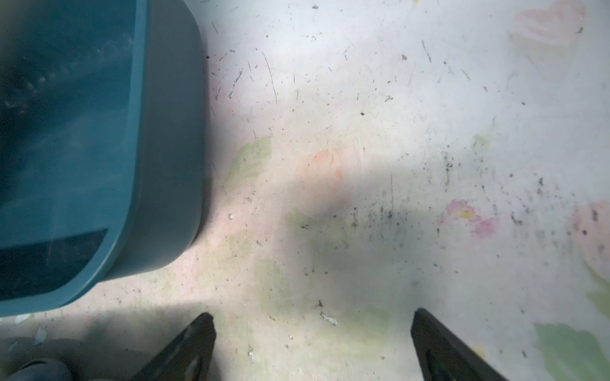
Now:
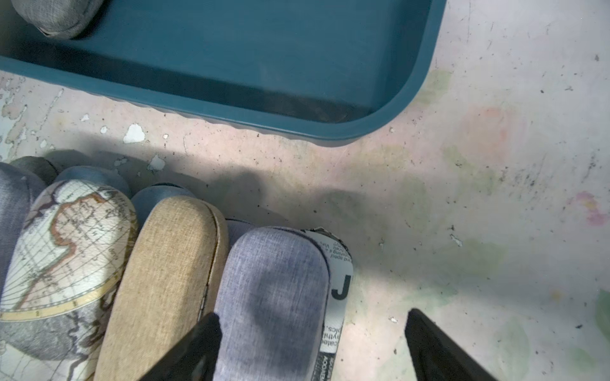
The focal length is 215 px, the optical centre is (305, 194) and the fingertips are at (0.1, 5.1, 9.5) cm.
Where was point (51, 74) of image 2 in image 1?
out of view
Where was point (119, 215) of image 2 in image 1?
out of view
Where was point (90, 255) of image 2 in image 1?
out of view
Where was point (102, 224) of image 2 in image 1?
out of view
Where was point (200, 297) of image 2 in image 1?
out of view
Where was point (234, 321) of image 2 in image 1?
out of view
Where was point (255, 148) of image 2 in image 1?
[117, 286]
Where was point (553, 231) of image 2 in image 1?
[438, 264]
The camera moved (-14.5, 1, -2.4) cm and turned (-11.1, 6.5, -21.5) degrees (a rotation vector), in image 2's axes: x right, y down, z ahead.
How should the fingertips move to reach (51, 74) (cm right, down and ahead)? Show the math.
Match in image 1: out of view, so can't triangulate
Depth by eye ≈ 12.7 cm
Right of the camera ≈ -15.1 cm
Down from the camera ≈ -6.7 cm
From the fingertips = (right, down, depth) - fingertips = (-15.1, -6.7, 12.7) - (0.1, 5.1, 9.5) = (-15.2, -11.8, 3.2) cm
Would closing now pinch that exact spot? no
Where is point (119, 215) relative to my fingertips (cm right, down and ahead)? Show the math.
Match in image 1: out of view, so can't triangulate
Depth by eye ≈ 13.7 cm
Right of the camera = (x - centre x) · depth / focal length = (119 - 305) · 13.7 / 215 = -11.9 cm
Down from the camera = (y - centre y) · depth / focal length = (215 - 194) · 13.7 / 215 = 1.3 cm
From the fingertips = (right, down, depth) - fingertips = (-11.9, 1.3, 13.7) - (0.1, 5.1, 9.5) = (-12.0, -3.8, 4.2) cm
Would closing now pinch that exact spot? no
